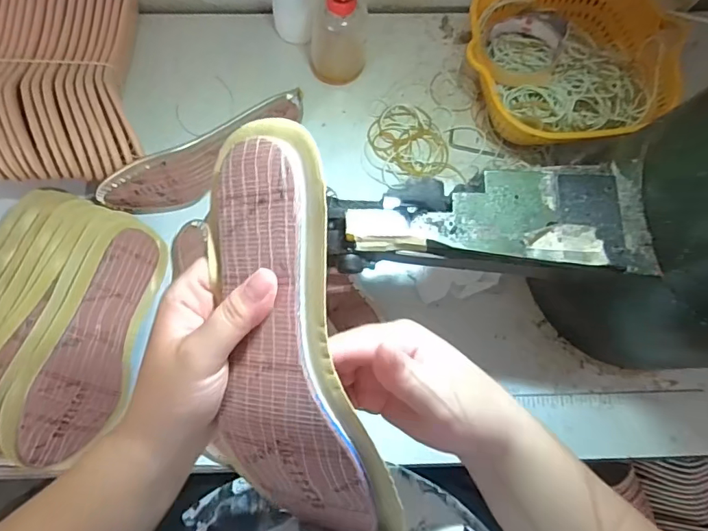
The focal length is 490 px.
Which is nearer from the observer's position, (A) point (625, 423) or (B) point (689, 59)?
(A) point (625, 423)

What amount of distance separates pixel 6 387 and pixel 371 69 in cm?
50.0

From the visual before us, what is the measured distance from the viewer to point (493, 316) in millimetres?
534

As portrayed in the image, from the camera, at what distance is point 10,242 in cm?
46.1

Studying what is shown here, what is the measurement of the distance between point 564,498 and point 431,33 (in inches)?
20.22

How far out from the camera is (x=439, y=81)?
1.890 feet

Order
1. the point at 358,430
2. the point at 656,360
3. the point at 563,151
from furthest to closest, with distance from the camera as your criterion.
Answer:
the point at 563,151
the point at 656,360
the point at 358,430

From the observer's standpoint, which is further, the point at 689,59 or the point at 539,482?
the point at 689,59

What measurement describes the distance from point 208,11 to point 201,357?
0.492 meters

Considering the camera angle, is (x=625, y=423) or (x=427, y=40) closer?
(x=625, y=423)

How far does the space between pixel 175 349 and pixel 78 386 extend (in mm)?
260

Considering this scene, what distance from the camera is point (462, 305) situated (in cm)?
53.3

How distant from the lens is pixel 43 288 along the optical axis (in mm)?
451

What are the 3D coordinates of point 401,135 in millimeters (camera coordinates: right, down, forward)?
(53, -151, 560)

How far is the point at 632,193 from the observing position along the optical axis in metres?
0.369

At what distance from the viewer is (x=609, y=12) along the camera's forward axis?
556 millimetres

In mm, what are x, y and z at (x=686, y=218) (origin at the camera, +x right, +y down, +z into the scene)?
(217, -31, 331)

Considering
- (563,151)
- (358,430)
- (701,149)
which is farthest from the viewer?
(563,151)

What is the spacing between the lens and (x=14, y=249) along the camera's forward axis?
461mm

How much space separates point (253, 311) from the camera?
0.249 metres

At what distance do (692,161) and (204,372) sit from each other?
32.8 centimetres

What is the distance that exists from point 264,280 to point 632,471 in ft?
3.224

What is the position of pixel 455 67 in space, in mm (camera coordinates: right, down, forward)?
(119, -237, 579)
